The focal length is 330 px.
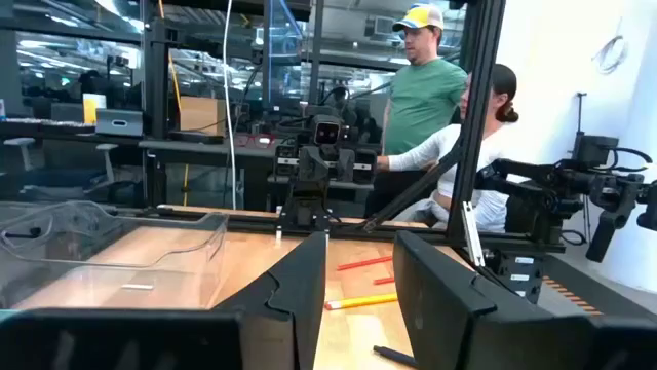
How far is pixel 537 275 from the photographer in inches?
32.58

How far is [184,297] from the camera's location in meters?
0.422

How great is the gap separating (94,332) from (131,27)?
378.9cm

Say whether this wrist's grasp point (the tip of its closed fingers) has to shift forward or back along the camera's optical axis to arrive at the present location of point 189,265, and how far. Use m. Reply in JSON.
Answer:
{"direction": "forward", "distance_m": 0.299}

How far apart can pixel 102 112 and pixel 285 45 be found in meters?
1.256

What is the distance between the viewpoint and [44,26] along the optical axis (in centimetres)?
293.5

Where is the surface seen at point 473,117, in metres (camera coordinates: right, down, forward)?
(0.314, -0.155, 0.731)

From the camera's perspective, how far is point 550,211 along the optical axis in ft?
2.538

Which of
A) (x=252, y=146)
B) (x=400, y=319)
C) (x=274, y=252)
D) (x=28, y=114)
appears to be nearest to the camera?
(x=400, y=319)

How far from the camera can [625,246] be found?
2337 millimetres

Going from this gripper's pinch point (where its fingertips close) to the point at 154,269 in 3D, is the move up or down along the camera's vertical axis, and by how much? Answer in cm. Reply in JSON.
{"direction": "down", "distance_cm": 7.8}

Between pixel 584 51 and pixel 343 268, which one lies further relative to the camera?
pixel 584 51

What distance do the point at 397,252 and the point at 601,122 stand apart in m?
2.953

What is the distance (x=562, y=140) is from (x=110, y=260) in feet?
9.788

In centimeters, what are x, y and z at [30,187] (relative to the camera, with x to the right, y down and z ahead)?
(-279.7, -0.5, 305.3)

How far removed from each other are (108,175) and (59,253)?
3242 millimetres

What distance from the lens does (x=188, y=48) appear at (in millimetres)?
1209

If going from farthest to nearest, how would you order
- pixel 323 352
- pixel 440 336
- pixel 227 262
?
1. pixel 227 262
2. pixel 323 352
3. pixel 440 336

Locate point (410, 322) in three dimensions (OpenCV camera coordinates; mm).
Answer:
(21, 35, 88)

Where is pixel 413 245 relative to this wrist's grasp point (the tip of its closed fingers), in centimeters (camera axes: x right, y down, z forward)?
(1.2, -0.3, -1.8)

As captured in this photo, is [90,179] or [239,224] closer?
[239,224]

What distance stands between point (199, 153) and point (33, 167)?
3033 mm

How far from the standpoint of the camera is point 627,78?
2.166 metres

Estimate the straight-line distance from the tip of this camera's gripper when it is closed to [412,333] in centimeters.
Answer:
3.2

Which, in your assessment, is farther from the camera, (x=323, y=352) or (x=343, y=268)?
(x=343, y=268)

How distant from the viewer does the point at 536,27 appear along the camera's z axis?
2434 mm

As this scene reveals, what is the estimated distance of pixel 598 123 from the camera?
7.670ft
